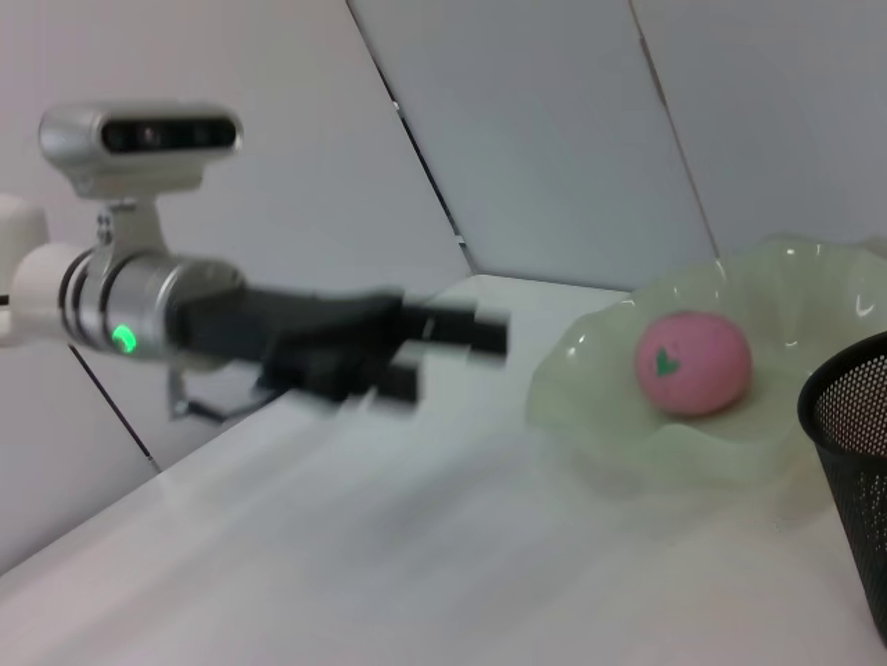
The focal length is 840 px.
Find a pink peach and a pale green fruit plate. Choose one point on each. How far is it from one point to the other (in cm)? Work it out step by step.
Pink peach: pixel (693, 364), depth ≈ 48.2 cm
Pale green fruit plate: pixel (596, 396), depth ≈ 53.5 cm
Gap across the image ≈ 5.1 cm
Depth gap = 53.5 - 48.2 = 5.3 cm
Straight-line distance = sqrt(gap across the image^2 + depth gap^2) = sqrt(5.1^2 + 5.3^2) = 7.4 cm
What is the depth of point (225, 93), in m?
0.826
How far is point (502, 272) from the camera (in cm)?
91.2
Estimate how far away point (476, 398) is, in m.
0.683
